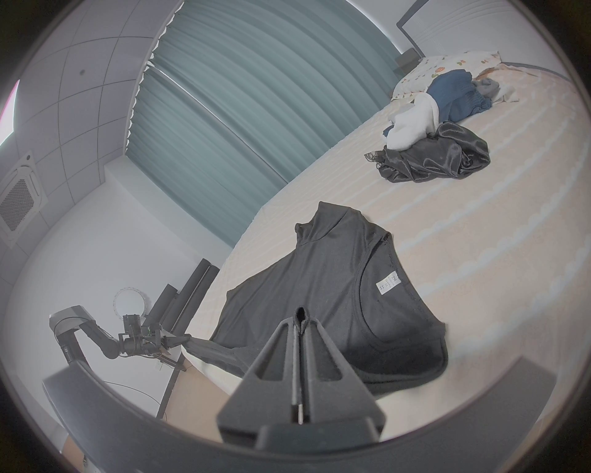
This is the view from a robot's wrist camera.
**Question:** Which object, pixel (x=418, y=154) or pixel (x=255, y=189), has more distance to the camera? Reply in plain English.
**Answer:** Pixel (x=255, y=189) is farther.

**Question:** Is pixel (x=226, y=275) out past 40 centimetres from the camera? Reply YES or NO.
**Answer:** YES

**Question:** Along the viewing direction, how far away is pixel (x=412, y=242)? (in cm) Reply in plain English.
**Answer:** It's 20.3 centimetres away.

